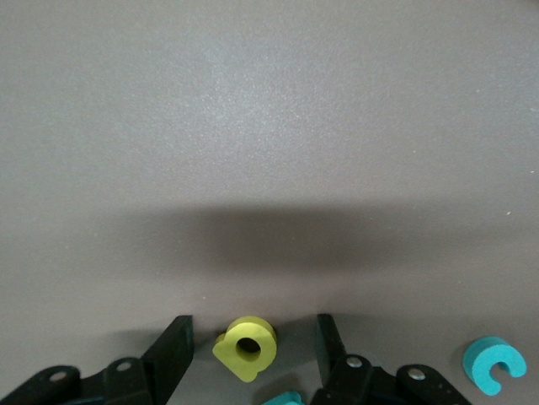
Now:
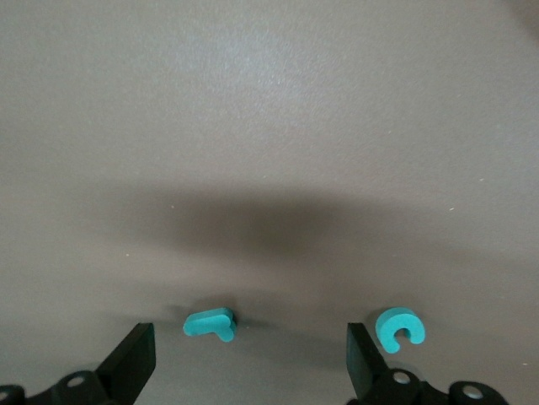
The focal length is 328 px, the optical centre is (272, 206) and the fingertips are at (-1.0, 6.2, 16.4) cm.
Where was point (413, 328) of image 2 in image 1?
[511, 360]
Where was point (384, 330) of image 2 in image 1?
[476, 367]
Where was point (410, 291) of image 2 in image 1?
[493, 316]
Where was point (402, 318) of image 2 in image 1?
[494, 350]
